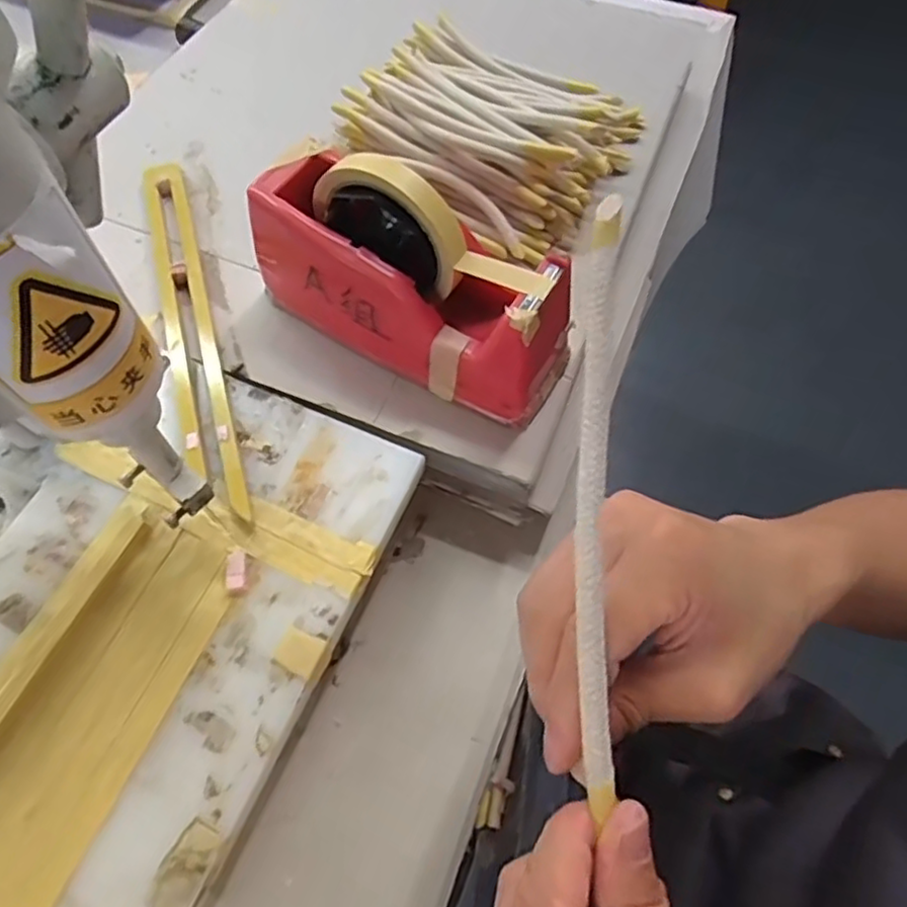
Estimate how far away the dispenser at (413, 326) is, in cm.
39.6
